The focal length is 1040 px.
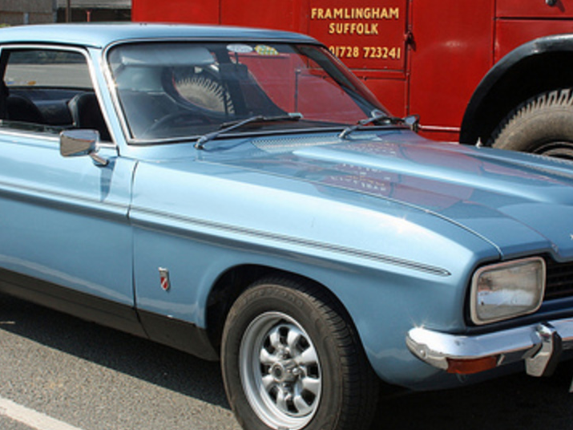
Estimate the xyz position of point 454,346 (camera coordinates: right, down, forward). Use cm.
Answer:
(51, 40, 315)

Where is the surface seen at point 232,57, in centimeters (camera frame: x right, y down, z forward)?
(-25, -72, 477)

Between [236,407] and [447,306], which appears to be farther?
[236,407]

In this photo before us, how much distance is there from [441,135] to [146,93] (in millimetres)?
2851

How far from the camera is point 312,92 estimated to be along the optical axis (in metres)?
5.00

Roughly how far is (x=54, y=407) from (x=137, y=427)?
16.5 inches

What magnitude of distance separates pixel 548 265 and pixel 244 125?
159cm

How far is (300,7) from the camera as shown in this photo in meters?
7.41

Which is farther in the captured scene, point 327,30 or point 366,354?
point 327,30

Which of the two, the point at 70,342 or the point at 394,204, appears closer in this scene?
the point at 394,204

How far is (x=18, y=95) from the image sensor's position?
17.4ft

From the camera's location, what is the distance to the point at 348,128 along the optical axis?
483 cm

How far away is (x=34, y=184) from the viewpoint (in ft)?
14.9

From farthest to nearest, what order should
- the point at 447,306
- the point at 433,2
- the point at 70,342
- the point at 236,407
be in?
the point at 433,2
the point at 70,342
the point at 236,407
the point at 447,306

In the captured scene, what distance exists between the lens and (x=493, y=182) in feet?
12.9

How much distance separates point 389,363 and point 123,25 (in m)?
2.46

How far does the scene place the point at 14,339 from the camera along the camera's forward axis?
5.20m

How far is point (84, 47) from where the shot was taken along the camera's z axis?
4600mm

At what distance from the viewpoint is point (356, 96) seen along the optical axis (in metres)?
5.16

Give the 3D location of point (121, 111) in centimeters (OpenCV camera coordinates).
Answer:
(-69, -43, 433)

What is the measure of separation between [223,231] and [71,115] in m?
1.42

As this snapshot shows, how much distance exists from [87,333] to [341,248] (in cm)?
234

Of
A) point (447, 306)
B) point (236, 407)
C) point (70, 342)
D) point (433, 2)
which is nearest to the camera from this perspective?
point (447, 306)
